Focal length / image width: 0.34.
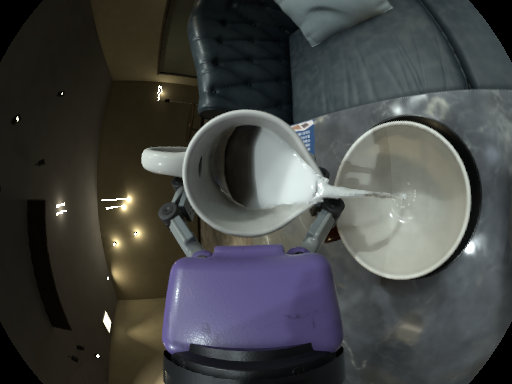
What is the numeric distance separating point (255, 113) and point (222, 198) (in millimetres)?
70

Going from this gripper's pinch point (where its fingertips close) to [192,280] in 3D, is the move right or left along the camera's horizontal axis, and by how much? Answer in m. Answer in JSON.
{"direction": "left", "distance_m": 0.017}

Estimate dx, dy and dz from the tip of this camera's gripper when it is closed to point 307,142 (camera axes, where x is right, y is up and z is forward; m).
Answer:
(0.083, 0.056, 0.120)

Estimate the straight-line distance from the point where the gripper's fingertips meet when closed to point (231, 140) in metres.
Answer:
0.04

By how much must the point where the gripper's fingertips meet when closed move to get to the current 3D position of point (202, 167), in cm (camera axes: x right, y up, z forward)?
(-2.6, -0.5, -3.4)

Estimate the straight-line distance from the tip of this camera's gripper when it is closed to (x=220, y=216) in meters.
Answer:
0.05

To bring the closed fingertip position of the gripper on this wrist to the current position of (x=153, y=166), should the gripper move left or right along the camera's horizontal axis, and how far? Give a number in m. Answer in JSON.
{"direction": "left", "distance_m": 0.053}

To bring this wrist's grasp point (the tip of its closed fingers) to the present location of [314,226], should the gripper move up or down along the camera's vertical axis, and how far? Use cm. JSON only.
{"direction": "down", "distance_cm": 3.6}

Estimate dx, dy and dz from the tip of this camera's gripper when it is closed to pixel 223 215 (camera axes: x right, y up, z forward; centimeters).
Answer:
(-1.4, -3.3, -3.4)

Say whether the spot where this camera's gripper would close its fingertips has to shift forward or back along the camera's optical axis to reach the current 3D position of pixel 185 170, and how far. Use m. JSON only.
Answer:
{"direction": "back", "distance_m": 0.052}

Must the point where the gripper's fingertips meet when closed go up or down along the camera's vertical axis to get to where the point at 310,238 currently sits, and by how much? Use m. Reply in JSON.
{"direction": "down", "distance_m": 0.042}

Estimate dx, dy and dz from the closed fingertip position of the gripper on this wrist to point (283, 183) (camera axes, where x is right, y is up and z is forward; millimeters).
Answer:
(19, -15, -38)

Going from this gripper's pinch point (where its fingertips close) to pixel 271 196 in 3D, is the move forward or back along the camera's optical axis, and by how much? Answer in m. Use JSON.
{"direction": "back", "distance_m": 0.028}

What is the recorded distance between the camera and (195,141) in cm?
7.3

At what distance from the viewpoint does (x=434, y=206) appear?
90 mm

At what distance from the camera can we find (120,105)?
2.92m

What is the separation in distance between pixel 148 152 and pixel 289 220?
0.09 meters

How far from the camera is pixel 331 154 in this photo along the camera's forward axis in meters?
0.21

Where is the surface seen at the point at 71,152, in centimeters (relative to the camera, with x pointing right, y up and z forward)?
(-300.1, 64.2, 159.5)

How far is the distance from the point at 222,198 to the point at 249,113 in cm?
6.9
